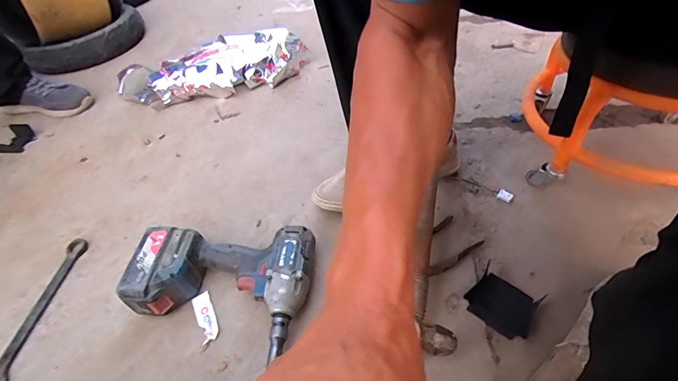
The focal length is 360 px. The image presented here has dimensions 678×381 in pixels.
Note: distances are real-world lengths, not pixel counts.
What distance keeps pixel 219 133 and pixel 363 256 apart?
25.83 inches

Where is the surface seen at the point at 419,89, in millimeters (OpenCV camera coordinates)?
(63, -80, 283)

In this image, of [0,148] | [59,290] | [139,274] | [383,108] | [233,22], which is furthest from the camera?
[233,22]

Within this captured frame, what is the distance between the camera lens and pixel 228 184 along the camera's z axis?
672 mm

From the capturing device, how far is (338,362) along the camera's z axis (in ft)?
0.559

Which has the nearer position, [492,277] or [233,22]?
[492,277]

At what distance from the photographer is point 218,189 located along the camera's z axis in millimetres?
664

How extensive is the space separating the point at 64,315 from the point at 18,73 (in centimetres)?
68.9

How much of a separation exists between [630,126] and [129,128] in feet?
3.464

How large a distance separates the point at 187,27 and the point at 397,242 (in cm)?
125.9

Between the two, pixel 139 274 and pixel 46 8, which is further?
pixel 46 8

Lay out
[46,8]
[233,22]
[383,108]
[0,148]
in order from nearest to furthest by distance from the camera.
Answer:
1. [383,108]
2. [0,148]
3. [46,8]
4. [233,22]

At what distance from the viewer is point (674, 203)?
1.696ft

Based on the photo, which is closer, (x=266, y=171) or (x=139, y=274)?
(x=139, y=274)

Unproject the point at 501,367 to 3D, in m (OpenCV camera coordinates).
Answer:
(0.195, 0.212, 0.428)

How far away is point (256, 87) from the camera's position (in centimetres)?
90.0

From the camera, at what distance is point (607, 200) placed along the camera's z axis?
0.551 m

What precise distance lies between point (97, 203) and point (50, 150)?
0.792ft

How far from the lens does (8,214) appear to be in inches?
26.39

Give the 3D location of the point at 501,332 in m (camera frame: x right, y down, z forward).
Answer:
(0.206, 0.180, 0.454)

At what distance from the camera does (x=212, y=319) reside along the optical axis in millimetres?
490

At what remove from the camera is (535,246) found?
524mm

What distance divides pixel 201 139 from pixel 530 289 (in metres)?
0.677
